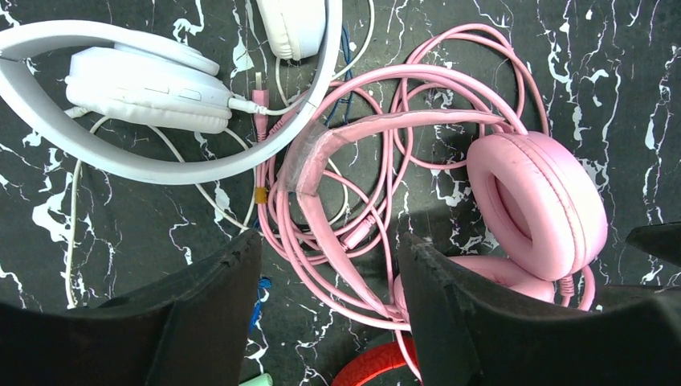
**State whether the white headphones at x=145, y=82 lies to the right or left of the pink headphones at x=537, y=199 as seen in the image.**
left

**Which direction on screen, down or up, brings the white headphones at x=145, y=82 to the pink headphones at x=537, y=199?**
down

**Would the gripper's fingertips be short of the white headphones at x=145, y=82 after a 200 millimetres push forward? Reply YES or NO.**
NO

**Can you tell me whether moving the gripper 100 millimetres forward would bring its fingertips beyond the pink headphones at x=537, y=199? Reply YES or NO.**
YES

